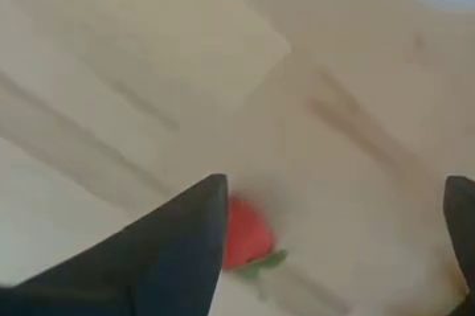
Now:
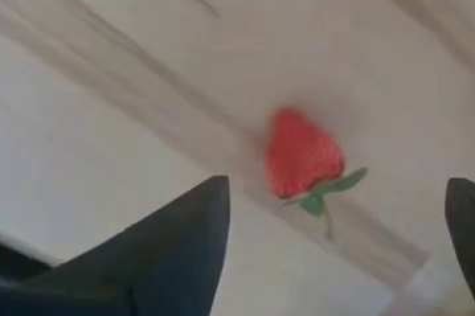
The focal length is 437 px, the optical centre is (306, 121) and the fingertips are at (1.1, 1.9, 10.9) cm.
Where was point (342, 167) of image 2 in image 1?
[275, 245]
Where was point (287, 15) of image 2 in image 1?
[234, 129]
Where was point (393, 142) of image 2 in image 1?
[320, 223]
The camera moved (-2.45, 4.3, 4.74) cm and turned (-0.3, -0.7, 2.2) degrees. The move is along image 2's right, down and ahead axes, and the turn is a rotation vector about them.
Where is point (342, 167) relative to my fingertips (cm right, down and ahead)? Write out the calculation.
In image 1: (275, 245)
Lens distortion: small
Without the rotation = (275, 245) rotated by (0.3, 0.7, -2.2) degrees = (285, 243)
Shift in y = 243 − 167 = 76 px
Pixels from centre = 243 − 121 = 122 px
Depth = (focal length × move down − pixels from centre × move ahead) ÷ shift = (437 × 4.3 − 122 × 4.74) ÷ 76 = (1879.1 − 578.28) ÷ 76 = 1300.82 ÷ 76 = 17.1 cm
Right of the camera = (x − centre x) × depth ÷ focal length = (342 − 306) × 17.1 ÷ 437 = 1.4 cm
Down from the camera = (y − centre y) × depth ÷ focal length = (167 − 121) × 17.1 ÷ 437 = 1.8 cm
Offset = (right, down, depth) − fingertips = (1.4, 1.8, 17.1) − (1.1, 1.9, 10.9) = (0.3, -0.1, 6.2) cm
Would the fingertips close on that exact spot? no
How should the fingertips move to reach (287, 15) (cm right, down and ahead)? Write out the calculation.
In image 1: (234, 129)
Lens distortion: small
Without the rotation = (234, 129) rotated by (0.3, 0.7, -2.2) degrees = (240, 129)
Shift in y = 129 − 15 = 114 px
Pixels from centre = 129 − 121 = 8 px
Depth = (focal length × move down − pixels from centre × move ahead) ÷ shift = (437 × 4.3 − 8 × 4.74) ÷ 114 = (1879.1 − 37.92) ÷ 114 = 1841.18 ÷ 114 = 16.2 cm
Right of the camera = (x − centre x) × depth ÷ focal length = (287 − 306) × 16.2 ÷ 437 = -0.7 cm
Down from the camera = (y − centre y) × depth ÷ focal length = (15 − 121) × 16.2 ÷ 437 = -3.9 cm
Offset = (right, down, depth) − fingertips = (-0.7, -3.9, 16.2) − (1.1, 1.9, 10.9) = (-1.8, -5.8, 5.3) cm
Would the fingertips close on that exact spot? no
